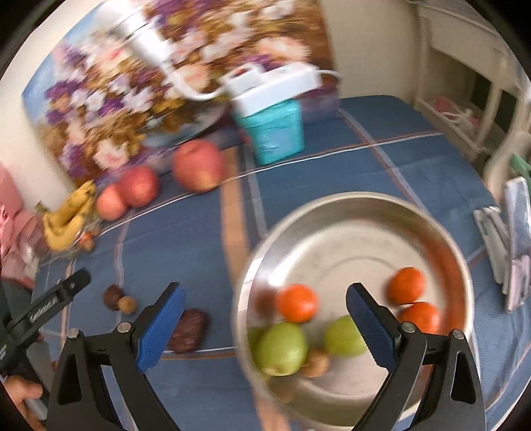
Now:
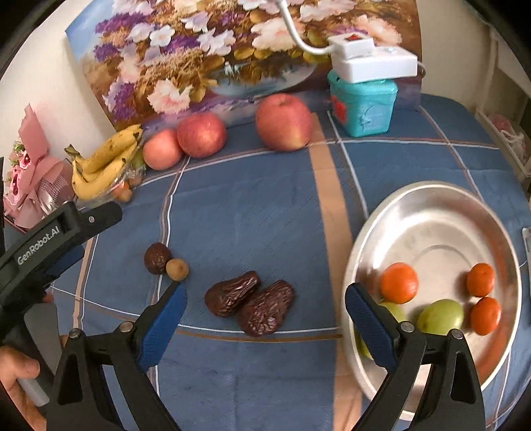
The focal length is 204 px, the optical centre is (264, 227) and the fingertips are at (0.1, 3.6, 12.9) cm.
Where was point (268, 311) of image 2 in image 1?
[184, 333]
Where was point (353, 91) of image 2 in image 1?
[249, 124]
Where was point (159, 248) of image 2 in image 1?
[114, 289]
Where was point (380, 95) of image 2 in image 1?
[278, 120]
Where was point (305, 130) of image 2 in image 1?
[214, 171]
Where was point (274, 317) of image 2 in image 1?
[190, 339]
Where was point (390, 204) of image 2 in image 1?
[281, 228]
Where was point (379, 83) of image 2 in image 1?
[276, 108]
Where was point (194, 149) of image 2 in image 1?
[133, 201]
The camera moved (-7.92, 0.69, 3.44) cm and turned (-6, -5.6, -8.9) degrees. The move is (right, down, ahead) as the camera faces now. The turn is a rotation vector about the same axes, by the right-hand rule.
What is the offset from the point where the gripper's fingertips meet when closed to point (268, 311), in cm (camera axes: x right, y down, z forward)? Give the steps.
In image 1: (184, 333)
Lens distortion: too large to triangulate
Depth ≈ 15.4 cm
Right of the camera ≈ 0.3 cm
Down from the camera ≈ 6.7 cm
Offset = (right, down, depth) − fingertips = (0.3, 6.7, 15.4) − (0.1, 3.6, 12.9) = (0.2, 3.1, 2.5) cm
Between the fingers? no
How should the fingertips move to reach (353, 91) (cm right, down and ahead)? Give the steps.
In image 1: (249, 124)
Lens distortion: too large to triangulate
Depth ≈ 18.3 cm
Right of the camera ≈ 10.5 cm
Down from the camera ≈ -16.0 cm
Offset = (right, down, depth) − fingertips = (10.5, -16.0, 18.3) − (0.1, 3.6, 12.9) = (10.4, -19.6, 5.4) cm
Between the fingers? no
